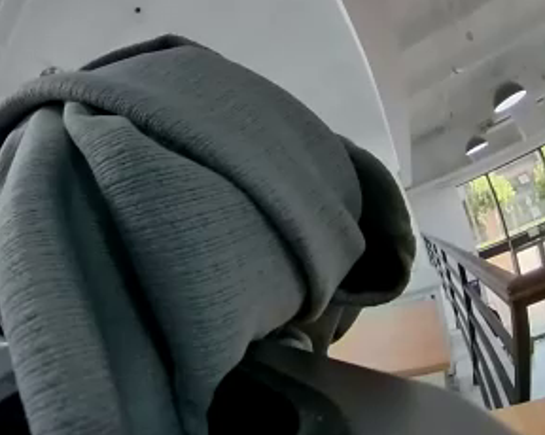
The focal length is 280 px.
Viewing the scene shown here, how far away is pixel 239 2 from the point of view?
2.387 m

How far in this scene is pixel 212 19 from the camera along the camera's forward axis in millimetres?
2456

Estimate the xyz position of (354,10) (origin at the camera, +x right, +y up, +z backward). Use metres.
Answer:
(0.427, 0.865, -1.143)

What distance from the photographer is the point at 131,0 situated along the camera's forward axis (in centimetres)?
182.8

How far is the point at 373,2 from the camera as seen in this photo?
1127 millimetres

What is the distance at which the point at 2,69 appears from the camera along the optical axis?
1.664m

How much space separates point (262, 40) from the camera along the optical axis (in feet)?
9.952

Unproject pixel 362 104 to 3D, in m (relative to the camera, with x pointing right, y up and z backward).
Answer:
(1.624, 1.855, -4.991)

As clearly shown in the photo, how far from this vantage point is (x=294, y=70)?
382.4 centimetres

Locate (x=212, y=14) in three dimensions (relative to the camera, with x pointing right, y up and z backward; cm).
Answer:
(-43.1, 197.5, -239.0)

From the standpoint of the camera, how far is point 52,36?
5.586 feet

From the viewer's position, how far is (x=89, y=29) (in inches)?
73.38
